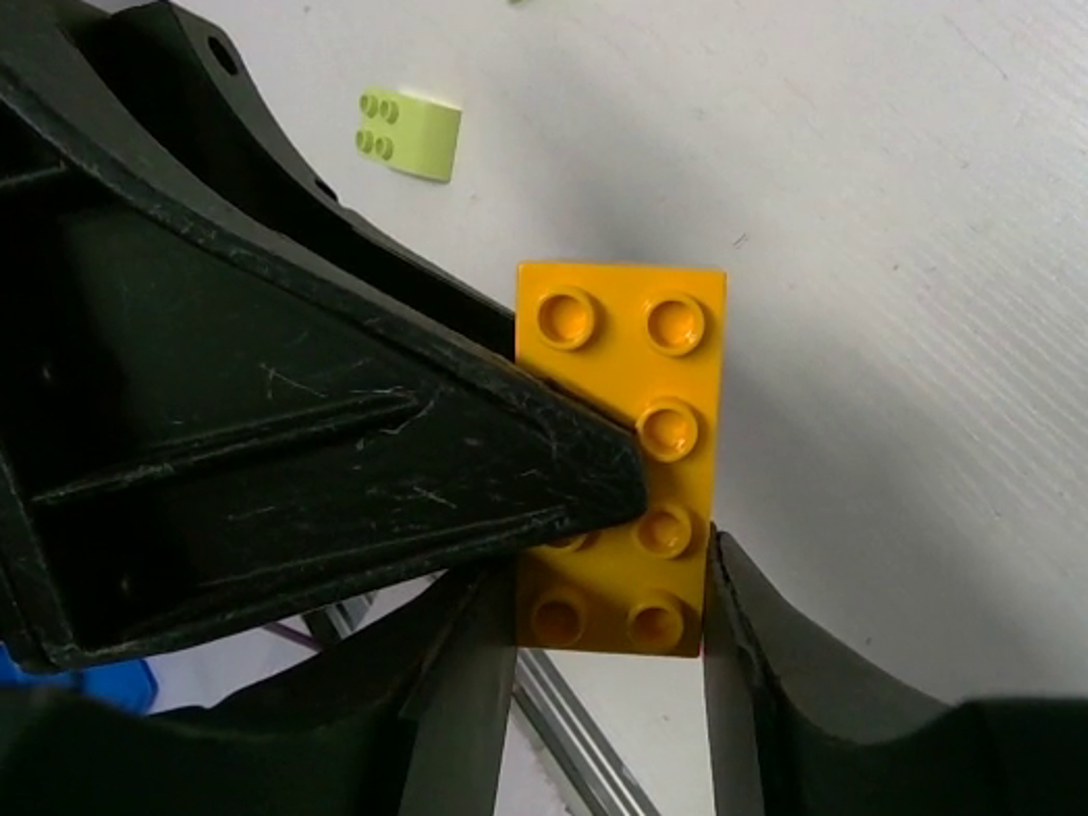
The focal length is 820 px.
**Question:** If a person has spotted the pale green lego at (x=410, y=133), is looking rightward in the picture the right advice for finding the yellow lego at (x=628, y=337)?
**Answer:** Yes

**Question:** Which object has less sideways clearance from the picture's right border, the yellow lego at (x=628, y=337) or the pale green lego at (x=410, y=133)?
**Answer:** The yellow lego

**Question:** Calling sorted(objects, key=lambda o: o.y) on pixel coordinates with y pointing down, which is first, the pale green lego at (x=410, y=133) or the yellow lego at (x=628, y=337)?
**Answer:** The pale green lego

